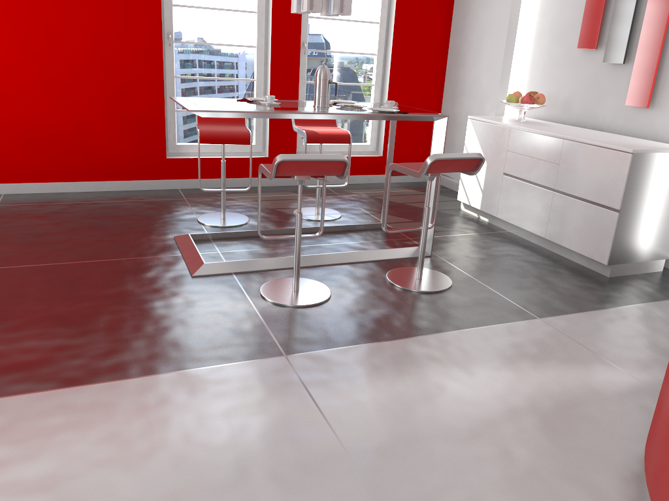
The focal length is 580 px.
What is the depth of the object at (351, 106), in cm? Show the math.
Opposite edges: (337, 106), (366, 106)
Real size: about 19.9 cm
Size in the image = 366 - 337 = 29 px
Depth = focal length * real size / size in the image = 580 * 19.9 / 29 = 398.0 cm
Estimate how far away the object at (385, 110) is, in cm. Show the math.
Opposite edges: (368, 109), (400, 110)
Real size: about 21.1 cm
Size in the image = sqrt((400 - 368)^2 + (110 - 109)^2) = 32 px
Depth = focal length * real size / size in the image = 580 * 21.1 / 32 = 382.4 cm
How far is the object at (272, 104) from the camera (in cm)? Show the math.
Opposite edges: (260, 103), (280, 104)
Real size: about 13.1 cm
Size in the image = sqrt((280 - 260)^2 + (104 - 103)^2) = 20 px
Depth = focal length * real size / size in the image = 580 * 13.1 / 20 = 379.9 cm
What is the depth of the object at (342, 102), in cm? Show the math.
Opposite edges: (329, 103), (359, 102)
Real size: about 21.5 cm
Size in the image = sqrt((359 - 329)^2 + (103 - 102)^2) = 30 px
Depth = focal length * real size / size in the image = 580 * 21.5 / 30 = 415.7 cm
